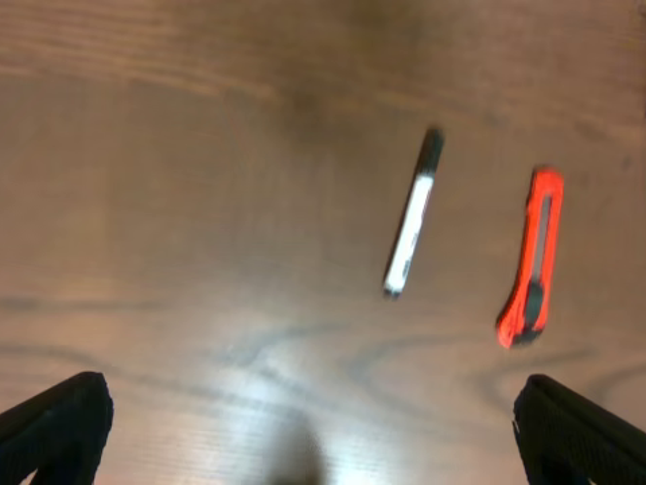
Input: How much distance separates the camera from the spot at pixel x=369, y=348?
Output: 37.6 centimetres
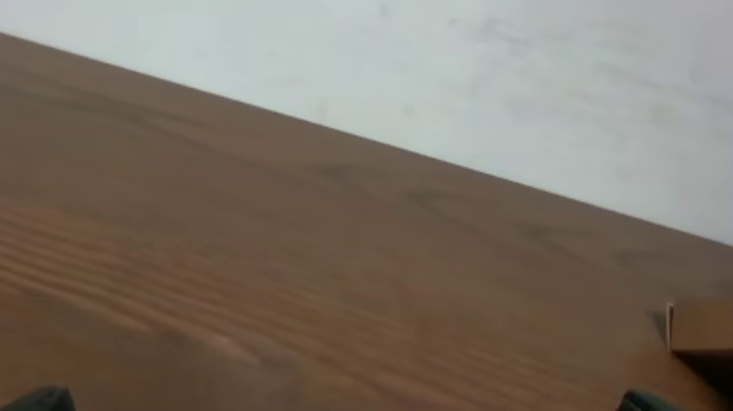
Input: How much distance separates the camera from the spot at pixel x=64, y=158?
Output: 44.2 centimetres
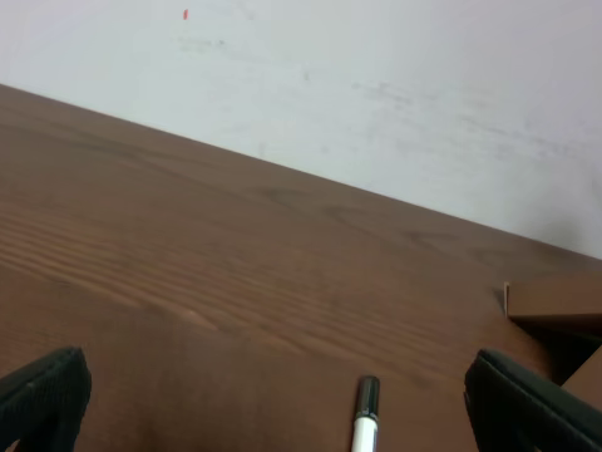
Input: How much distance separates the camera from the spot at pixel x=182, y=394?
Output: 26.7 centimetres
